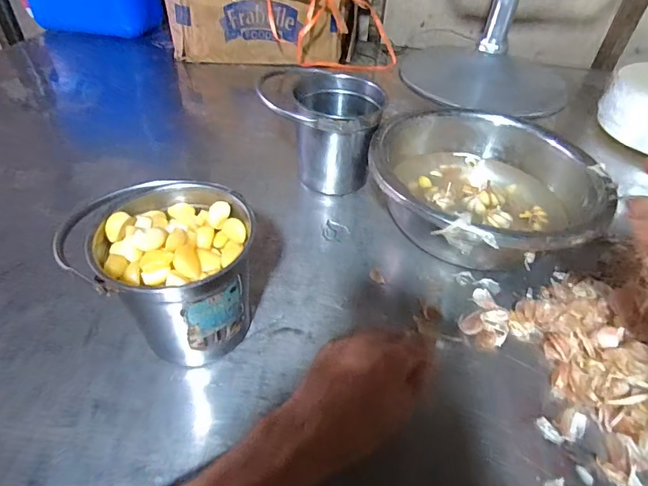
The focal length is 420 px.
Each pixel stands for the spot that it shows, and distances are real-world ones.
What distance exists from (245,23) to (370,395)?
85.4cm

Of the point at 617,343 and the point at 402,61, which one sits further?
the point at 402,61

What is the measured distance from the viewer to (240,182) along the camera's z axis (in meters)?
0.696

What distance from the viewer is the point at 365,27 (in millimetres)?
1142

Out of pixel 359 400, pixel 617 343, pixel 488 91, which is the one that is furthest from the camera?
pixel 488 91

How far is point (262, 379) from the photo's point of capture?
1.365ft

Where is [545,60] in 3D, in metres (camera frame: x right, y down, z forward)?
(0.594, -0.490, 1.133)

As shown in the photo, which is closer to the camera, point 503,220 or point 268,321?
point 268,321

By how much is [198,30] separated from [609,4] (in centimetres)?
99.7

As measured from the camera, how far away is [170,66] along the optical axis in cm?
101.0

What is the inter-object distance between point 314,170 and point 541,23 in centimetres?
86.7

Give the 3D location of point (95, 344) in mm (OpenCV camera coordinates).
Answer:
(-235, 104, 434)

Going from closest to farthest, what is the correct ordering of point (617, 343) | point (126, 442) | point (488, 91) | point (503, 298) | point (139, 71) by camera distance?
point (126, 442) → point (617, 343) → point (503, 298) → point (488, 91) → point (139, 71)

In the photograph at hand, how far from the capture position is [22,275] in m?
0.490

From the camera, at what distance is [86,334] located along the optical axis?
43.9 centimetres

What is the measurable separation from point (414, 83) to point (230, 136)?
45.3 cm

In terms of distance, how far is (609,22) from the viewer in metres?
1.067

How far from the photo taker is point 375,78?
929mm

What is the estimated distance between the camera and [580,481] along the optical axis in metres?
0.362

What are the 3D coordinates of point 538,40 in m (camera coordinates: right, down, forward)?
(0.564, -0.531, 1.110)

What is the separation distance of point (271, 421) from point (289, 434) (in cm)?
1.8

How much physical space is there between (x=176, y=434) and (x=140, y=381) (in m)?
0.069
